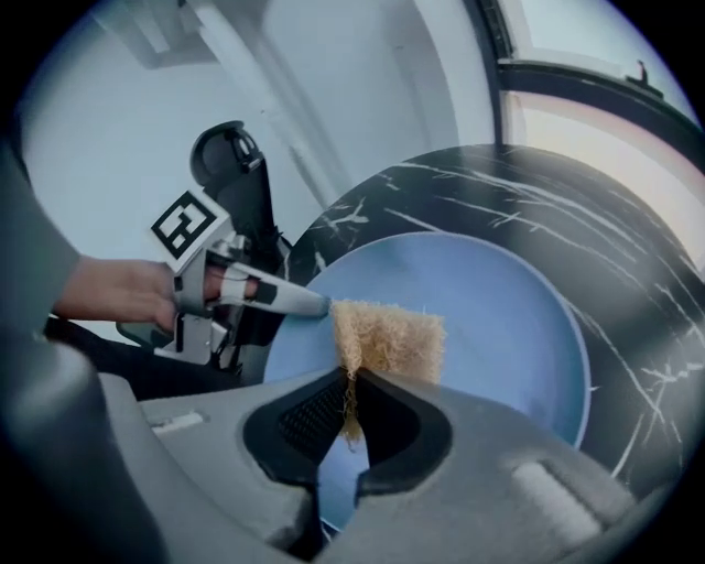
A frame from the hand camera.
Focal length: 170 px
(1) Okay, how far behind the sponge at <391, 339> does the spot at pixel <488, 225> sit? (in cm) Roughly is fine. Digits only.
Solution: 6
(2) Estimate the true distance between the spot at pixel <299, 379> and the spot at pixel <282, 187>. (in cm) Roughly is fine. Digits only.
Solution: 94
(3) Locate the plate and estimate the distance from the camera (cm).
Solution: <507, 320>, 10 centimeters
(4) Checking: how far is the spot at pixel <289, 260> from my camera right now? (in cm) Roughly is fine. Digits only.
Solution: 30
